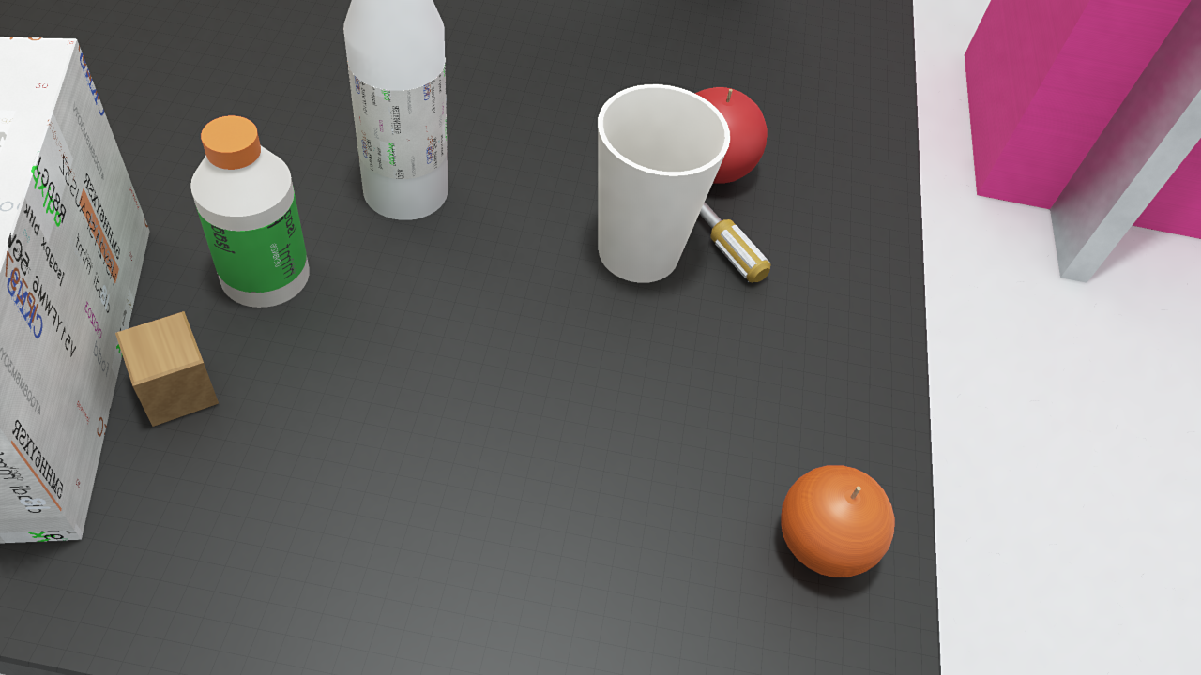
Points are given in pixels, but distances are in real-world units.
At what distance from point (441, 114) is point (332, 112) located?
0.490ft

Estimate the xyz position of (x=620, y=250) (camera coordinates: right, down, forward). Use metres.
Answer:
(0.013, -0.058, 0.660)

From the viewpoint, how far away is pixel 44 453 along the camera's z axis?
1.603 ft

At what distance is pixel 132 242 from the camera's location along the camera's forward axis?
0.629m

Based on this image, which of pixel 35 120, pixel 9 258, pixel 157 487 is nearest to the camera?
pixel 9 258

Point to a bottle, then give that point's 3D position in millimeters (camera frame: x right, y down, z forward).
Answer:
(249, 216), at (-203, -70, 572)

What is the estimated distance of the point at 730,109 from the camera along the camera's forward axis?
27.71 inches

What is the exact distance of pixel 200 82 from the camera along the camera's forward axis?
0.756 m

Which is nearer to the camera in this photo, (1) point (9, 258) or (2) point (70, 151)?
(1) point (9, 258)

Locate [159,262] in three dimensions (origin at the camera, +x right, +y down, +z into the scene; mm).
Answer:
(-289, -50, 651)

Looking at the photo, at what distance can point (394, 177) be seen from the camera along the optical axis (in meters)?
0.662

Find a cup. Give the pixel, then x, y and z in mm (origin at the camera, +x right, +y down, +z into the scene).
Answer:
(648,198), at (29, -85, 605)

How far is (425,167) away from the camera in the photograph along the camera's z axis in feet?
2.175

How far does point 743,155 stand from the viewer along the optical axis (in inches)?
27.89

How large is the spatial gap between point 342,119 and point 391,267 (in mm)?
152

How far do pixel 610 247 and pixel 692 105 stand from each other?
10.8 cm

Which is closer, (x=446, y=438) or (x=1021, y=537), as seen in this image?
(x=446, y=438)

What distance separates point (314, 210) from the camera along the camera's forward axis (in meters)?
0.692

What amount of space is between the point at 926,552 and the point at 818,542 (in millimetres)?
93
